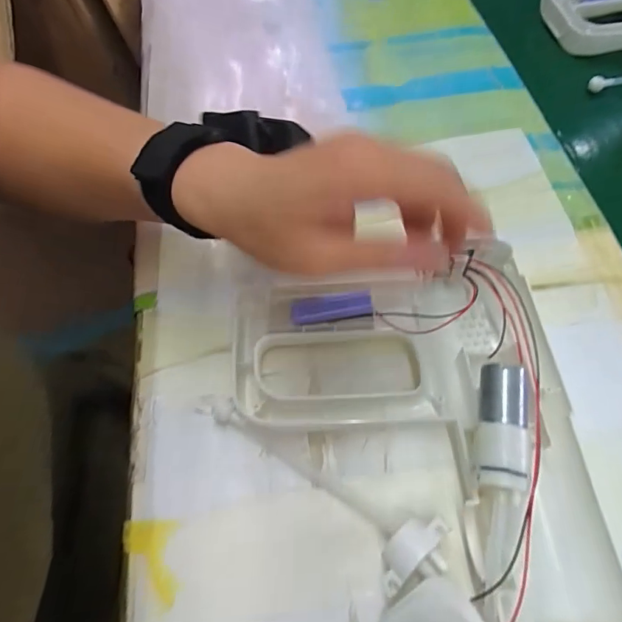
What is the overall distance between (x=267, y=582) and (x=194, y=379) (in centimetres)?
11.5

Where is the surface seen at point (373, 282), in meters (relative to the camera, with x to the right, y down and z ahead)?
(0.040, -0.019, 0.284)

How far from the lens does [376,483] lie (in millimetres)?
265

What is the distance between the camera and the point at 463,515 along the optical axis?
0.24m

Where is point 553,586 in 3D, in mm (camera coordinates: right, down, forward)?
(117, 129, 228)

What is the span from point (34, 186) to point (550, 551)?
34.8 centimetres

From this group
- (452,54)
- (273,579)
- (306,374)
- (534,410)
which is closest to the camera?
(534,410)

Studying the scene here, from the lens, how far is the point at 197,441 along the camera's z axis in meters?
0.28

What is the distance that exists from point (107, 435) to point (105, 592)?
0.304ft

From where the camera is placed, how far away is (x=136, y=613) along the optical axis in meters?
0.25

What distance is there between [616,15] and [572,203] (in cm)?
27.9

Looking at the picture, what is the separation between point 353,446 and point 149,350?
5.61 inches

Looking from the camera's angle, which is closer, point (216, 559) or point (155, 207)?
point (155, 207)

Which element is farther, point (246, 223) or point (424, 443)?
point (424, 443)

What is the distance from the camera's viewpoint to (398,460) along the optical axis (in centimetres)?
26.7

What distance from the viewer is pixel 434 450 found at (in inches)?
10.42

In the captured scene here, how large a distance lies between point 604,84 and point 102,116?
0.44m

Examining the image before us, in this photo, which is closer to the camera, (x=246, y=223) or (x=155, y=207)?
(x=246, y=223)

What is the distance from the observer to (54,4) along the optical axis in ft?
1.50

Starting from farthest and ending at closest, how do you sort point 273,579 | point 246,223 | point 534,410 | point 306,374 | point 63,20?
point 63,20 → point 306,374 → point 273,579 → point 534,410 → point 246,223

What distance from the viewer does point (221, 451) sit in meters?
0.28

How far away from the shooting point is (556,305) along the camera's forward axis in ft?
0.96

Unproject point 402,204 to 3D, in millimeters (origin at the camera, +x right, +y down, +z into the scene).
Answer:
(36, -42, 172)
